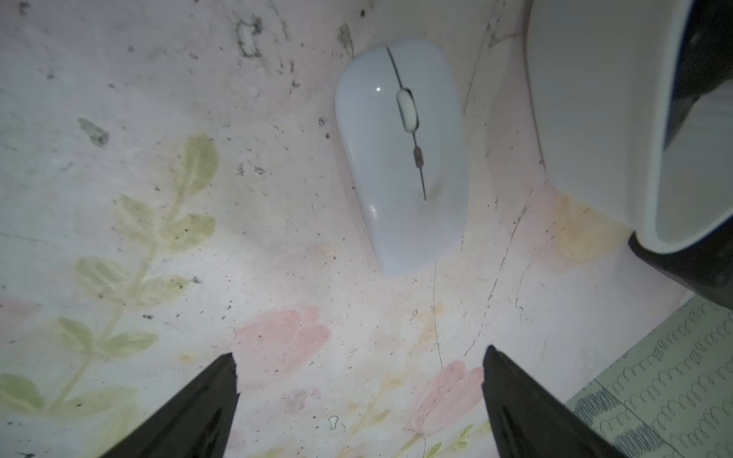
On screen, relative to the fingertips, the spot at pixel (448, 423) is lower.
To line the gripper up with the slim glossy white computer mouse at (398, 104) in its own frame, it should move 1.5 centimeters to the right and 8.1 centimeters up.
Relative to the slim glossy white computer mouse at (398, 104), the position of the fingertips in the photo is lower.
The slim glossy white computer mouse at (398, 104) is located 9.6 centimeters from the end effector's fingertips.
